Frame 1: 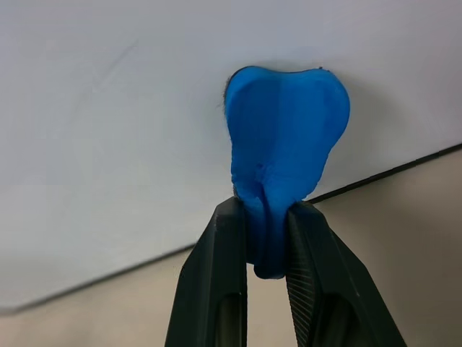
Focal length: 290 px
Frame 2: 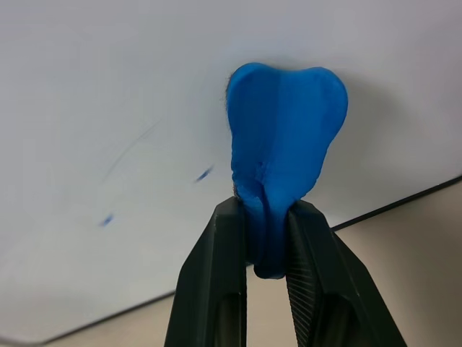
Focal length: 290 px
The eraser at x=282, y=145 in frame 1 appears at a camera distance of 82 mm.
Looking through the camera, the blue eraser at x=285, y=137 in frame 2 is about 86 mm away.
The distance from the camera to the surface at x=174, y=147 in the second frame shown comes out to 109 mm.
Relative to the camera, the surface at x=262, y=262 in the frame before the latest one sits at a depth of 83 mm.
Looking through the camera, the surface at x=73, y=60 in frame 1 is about 86 mm away.
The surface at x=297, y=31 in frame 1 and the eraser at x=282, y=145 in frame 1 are 34 mm apart.
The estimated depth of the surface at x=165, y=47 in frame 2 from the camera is 85 mm.
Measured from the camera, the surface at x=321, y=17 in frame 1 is 80 mm away.
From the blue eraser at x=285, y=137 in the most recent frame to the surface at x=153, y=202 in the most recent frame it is 69 mm.
